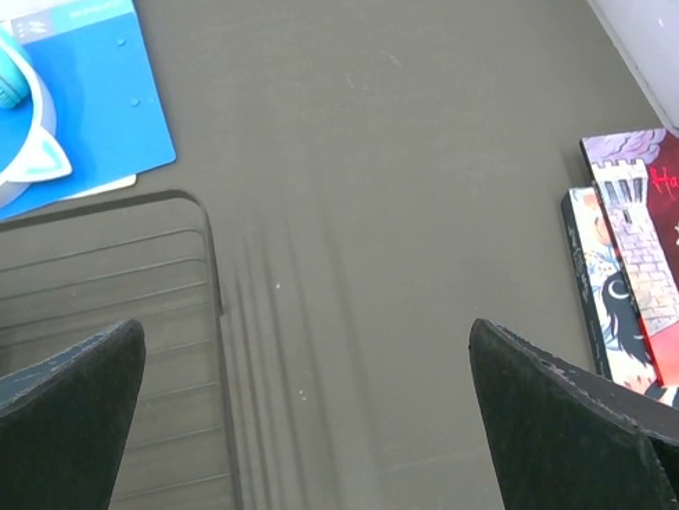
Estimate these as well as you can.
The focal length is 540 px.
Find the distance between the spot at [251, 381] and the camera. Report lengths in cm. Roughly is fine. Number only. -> 39
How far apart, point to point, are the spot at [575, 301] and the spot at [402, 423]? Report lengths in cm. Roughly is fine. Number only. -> 16
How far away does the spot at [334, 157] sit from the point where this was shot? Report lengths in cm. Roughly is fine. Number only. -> 47
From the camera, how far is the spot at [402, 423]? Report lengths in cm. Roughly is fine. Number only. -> 37
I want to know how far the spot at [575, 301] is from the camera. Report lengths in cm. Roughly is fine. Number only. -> 40
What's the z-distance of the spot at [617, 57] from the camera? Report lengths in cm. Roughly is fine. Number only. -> 51
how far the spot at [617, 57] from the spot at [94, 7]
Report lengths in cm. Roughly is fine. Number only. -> 52
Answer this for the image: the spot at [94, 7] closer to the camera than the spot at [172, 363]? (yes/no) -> no
